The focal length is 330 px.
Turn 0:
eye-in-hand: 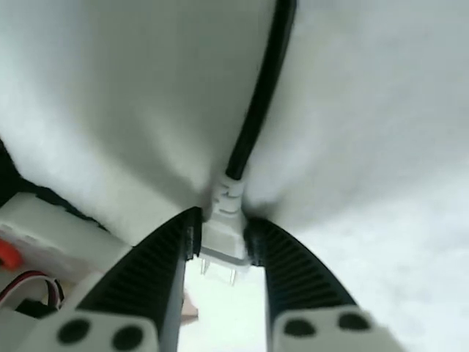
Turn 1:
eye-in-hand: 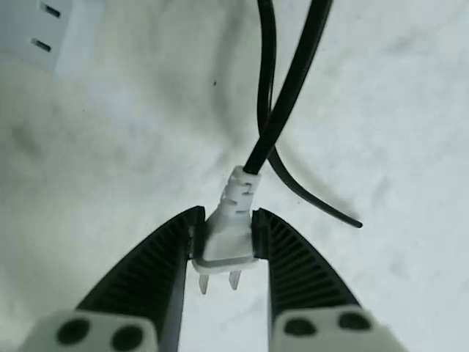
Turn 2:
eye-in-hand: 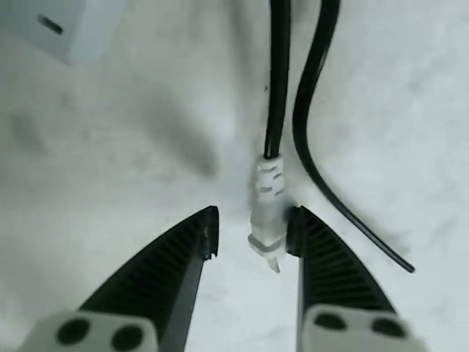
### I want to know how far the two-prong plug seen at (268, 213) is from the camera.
13 centimeters

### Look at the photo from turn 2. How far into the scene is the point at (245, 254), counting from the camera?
15 centimeters

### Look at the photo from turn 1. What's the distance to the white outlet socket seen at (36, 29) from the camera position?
13 centimeters

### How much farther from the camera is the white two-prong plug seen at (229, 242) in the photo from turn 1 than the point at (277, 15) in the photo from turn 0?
5 centimeters

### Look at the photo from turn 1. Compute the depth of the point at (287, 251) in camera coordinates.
11 centimeters

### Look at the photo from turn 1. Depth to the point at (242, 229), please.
12 centimeters

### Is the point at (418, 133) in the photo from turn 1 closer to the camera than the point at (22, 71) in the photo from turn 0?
no

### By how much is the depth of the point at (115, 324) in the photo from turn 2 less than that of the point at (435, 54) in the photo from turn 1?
6 centimeters

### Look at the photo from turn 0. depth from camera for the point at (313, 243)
12 centimeters

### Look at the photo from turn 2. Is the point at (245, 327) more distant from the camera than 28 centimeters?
no

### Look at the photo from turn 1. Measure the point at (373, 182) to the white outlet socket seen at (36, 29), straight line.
16 centimeters

